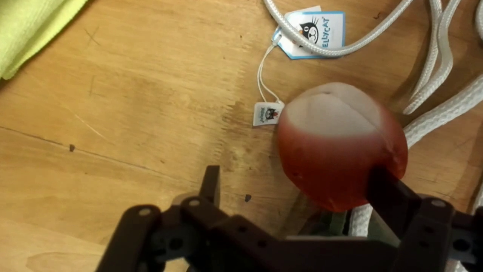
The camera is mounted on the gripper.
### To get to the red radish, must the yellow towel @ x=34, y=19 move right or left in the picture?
Right

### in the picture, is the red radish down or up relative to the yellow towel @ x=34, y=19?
Down

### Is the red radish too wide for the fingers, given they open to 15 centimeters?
No

